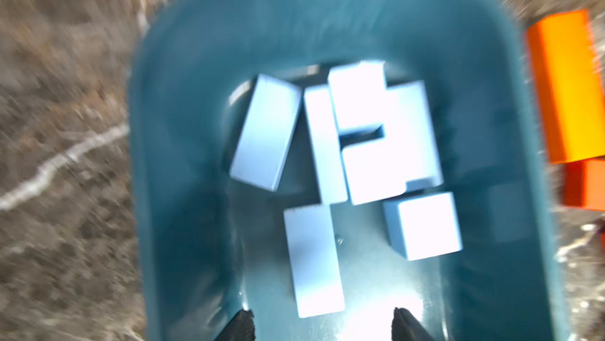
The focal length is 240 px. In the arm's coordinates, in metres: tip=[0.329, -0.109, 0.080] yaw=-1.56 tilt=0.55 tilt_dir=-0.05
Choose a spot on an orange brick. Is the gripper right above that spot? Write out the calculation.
Orange brick: at (574, 107)
Where the gripper would land: (316, 281)
Gap right in the image ≈ 0.167 m
Gap up in the image ≈ 0.099 m
Image right, in the arm's axes = (cos(yaw), sin(yaw)) = (cos(-1.56), sin(-1.56)) = (0.011, -1.000)
Image up, in the arm's axes = (-sin(yaw), cos(yaw)) = (1.000, 0.011)
Move = gap right × image right + gap up × image up = 0.167 × (0.011, -1.000) + 0.099 × (1.000, 0.011) = (0.101, -0.166) m
Goal = tip + move = (0.329, -0.109) + (0.101, -0.166) = (0.430, -0.275) m
Length of the move = √(0.101² + (-0.166)²) = 0.194 m
Lined up (within 0.02 m)? 0.194 ≥ 0.02, so no
